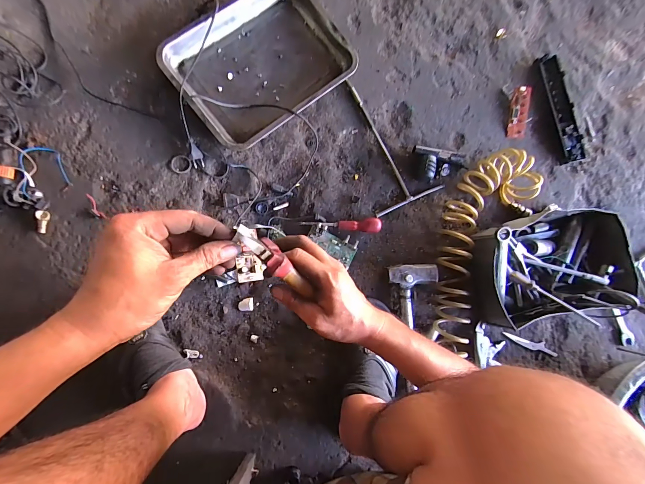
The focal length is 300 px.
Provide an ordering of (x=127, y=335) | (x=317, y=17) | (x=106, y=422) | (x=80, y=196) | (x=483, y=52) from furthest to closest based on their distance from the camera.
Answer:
(x=483, y=52) > (x=317, y=17) > (x=80, y=196) > (x=106, y=422) > (x=127, y=335)

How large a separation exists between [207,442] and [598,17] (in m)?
1.36

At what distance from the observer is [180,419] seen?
453 mm

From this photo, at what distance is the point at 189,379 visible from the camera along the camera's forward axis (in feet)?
1.72

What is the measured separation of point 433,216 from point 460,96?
29.6cm

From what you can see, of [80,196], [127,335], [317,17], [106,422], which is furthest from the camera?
[317,17]

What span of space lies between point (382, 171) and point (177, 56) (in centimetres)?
49.0

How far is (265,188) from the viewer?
0.65 metres

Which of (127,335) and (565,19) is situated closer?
(127,335)

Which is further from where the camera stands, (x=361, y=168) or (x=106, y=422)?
(x=361, y=168)

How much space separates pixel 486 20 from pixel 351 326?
2.721ft

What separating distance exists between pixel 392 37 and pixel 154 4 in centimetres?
52.5

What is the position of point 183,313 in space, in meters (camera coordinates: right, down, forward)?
(-0.283, 0.145, 0.605)

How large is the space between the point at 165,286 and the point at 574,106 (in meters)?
0.97

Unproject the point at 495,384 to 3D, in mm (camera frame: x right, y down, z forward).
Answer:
(109, 90, 188)

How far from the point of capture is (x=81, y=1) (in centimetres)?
61.1

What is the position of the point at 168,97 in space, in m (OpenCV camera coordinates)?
(-0.325, -0.305, 0.629)

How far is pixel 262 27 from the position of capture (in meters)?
0.65

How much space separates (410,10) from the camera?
2.317ft

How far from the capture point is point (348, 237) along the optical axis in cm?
64.5

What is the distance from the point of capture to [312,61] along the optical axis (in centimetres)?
66.9

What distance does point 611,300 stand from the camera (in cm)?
62.4

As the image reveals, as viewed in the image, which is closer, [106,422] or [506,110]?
[106,422]
